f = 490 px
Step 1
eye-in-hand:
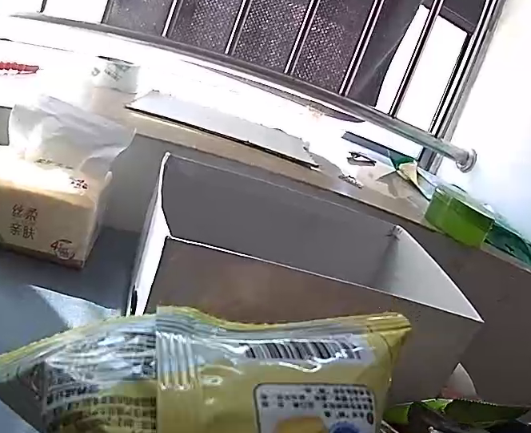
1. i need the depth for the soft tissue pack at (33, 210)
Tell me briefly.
Looks like 41.9 centimeters.
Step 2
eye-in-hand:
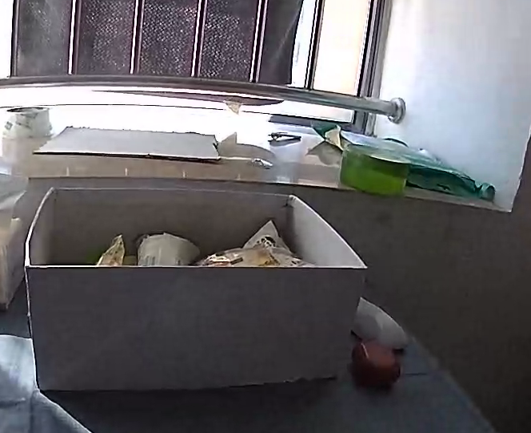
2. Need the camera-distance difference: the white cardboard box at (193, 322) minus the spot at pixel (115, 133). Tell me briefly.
About -44.0 centimeters.
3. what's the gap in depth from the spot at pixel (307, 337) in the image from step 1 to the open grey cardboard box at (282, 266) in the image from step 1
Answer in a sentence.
The open grey cardboard box at (282, 266) in the image from step 1 is farther by 23.0 centimeters.
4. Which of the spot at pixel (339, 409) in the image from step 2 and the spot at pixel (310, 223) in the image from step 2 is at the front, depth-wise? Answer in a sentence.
I'd say the spot at pixel (339, 409) in the image from step 2.
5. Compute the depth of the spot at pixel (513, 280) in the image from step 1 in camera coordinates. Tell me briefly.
Maybe 73.2 centimeters.
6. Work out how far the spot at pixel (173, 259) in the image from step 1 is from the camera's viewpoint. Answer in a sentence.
I'd say 31.1 centimeters.
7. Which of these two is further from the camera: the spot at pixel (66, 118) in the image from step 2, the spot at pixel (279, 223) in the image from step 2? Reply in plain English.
The spot at pixel (66, 118) in the image from step 2, by depth.
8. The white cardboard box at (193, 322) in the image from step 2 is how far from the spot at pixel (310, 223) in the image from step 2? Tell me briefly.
Around 21.5 centimeters, point to point.
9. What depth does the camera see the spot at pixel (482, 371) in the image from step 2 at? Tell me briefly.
91.6 centimeters, roughly.
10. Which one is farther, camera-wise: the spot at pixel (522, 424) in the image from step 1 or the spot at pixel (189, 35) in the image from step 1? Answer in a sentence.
The spot at pixel (189, 35) in the image from step 1 is further.
